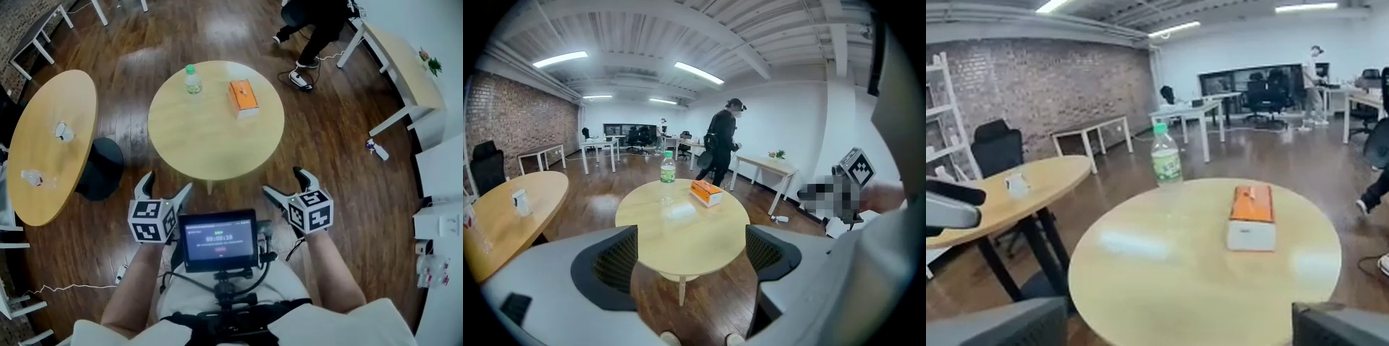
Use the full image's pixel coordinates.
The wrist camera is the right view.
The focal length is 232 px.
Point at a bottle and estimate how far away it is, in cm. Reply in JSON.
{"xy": [1166, 157], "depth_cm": 50.0}
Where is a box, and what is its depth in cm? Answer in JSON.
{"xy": [1252, 216], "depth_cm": 40.5}
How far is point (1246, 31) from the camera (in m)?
5.015
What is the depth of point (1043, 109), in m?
3.522
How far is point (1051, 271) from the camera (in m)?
1.072
